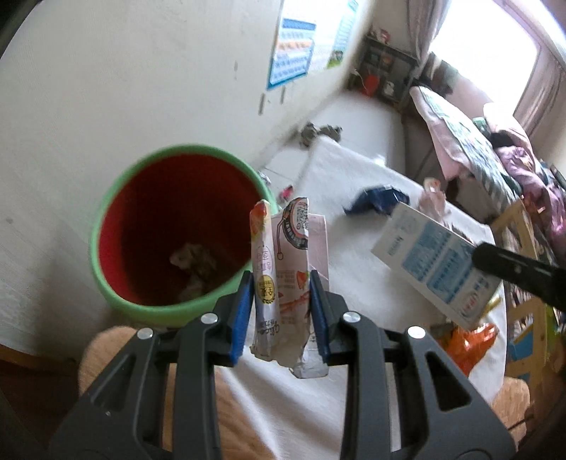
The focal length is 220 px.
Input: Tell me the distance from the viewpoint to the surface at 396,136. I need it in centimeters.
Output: 155.8 centimeters.
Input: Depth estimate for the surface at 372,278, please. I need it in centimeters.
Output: 25.7 centimeters.
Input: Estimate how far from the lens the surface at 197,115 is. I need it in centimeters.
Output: 44.5 centimeters.
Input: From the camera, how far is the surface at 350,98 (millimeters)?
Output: 1870 millimeters.
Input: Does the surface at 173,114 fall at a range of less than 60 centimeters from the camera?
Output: Yes.
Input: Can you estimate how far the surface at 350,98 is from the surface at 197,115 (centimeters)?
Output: 195.3 centimeters.
